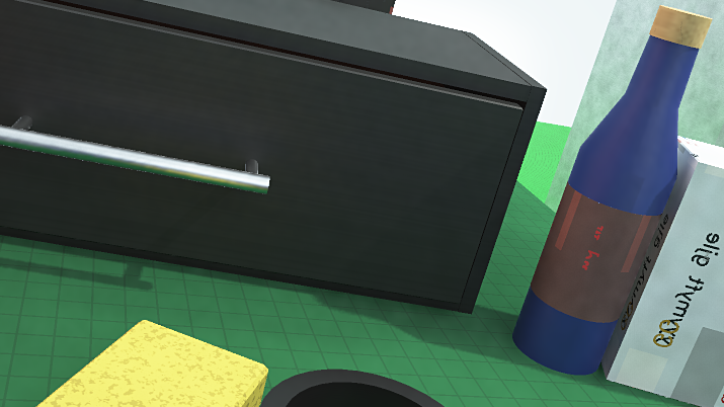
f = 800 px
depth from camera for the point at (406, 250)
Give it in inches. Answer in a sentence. Looking through the camera, the point at (406, 250) is about 20.9 inches away.
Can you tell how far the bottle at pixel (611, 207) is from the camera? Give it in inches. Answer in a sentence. The distance from the camera to the bottle at pixel (611, 207) is 19.1 inches.
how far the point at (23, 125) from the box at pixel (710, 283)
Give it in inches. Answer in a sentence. The actual distance between the point at (23, 125) and the box at pixel (710, 283) is close to 16.5 inches.
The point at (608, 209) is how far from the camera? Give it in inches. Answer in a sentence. From the lens, the point at (608, 209) is about 19.1 inches away.
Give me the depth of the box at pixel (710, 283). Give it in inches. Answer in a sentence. From where the picture was taken, the box at pixel (710, 283) is about 19.6 inches away.
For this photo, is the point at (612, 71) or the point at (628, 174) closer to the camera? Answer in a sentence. Measured from the camera, the closer of the point at (612, 71) and the point at (628, 174) is the point at (628, 174).
